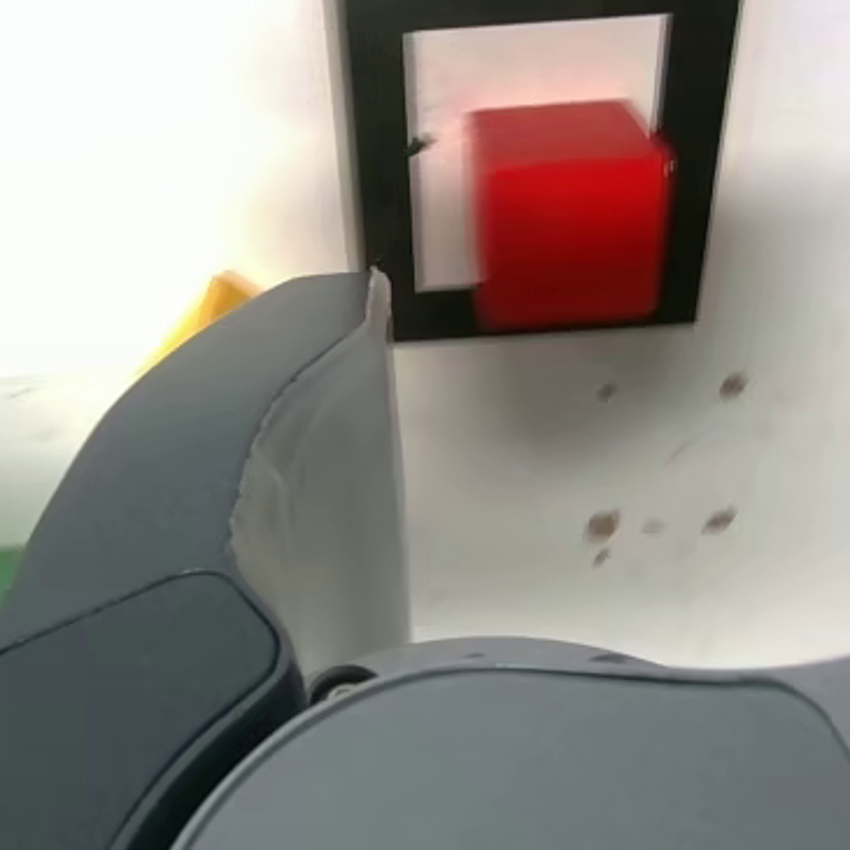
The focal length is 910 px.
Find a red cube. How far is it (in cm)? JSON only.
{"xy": [567, 178], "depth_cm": 19.5}
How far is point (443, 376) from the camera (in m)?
0.272
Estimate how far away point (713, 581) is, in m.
0.322
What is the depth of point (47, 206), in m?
0.241
